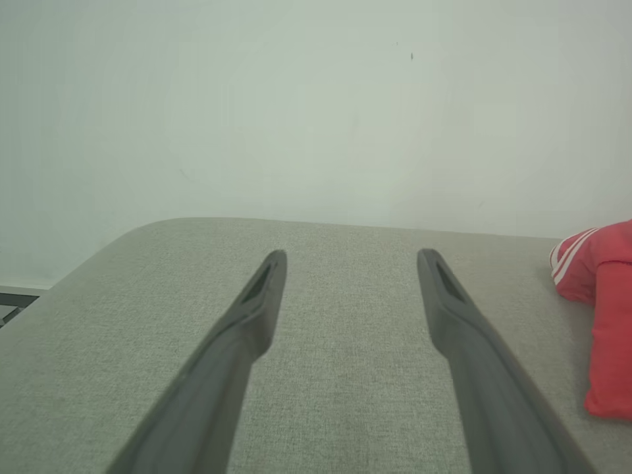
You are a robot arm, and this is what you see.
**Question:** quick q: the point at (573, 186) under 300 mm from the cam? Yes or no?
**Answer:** No.

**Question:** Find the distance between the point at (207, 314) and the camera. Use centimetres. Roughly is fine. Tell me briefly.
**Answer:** The distance from the camera to the point at (207, 314) is 29 cm.

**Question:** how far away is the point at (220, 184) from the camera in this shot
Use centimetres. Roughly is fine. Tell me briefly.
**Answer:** The point at (220, 184) has a depth from the camera of 61 cm.

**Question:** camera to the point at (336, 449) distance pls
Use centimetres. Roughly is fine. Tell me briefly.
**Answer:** The point at (336, 449) appears at a camera distance of 19 cm.

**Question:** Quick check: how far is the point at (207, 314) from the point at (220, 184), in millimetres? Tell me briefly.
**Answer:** Between the point at (207, 314) and the point at (220, 184), the distance is 375 mm.

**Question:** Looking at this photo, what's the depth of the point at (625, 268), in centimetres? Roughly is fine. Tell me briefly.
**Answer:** In this image, the depth of the point at (625, 268) is roughly 23 cm.

